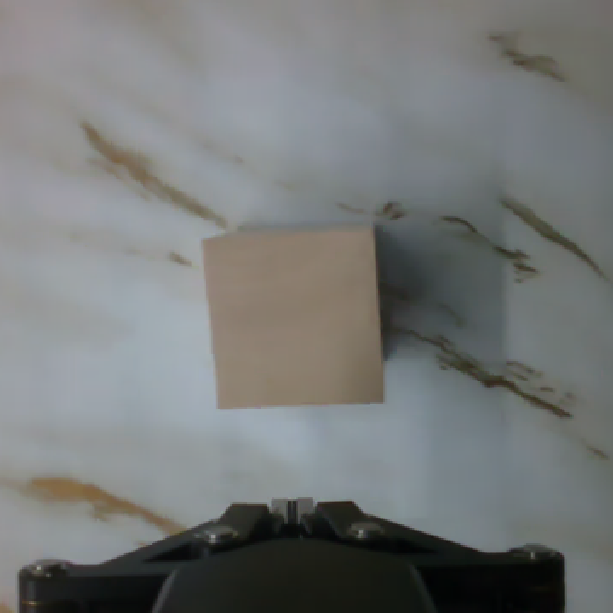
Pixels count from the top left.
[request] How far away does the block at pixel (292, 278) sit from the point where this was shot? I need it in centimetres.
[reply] 25.1 centimetres
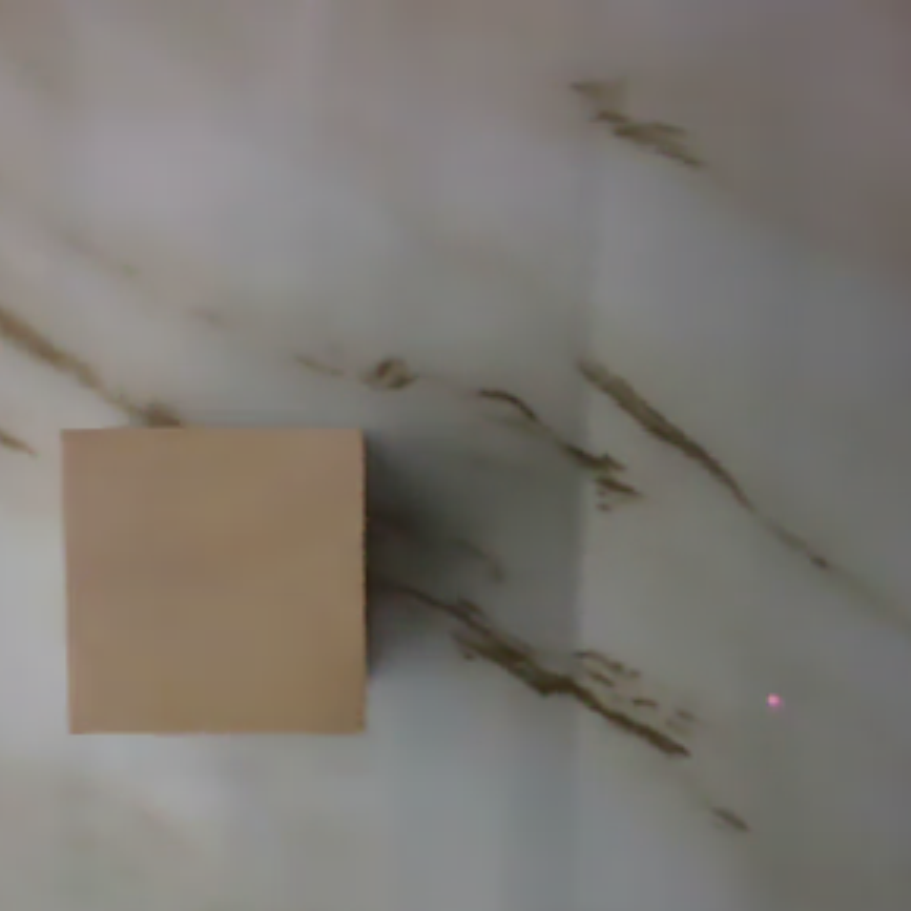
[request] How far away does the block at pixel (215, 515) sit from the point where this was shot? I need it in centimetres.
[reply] 26.5 centimetres
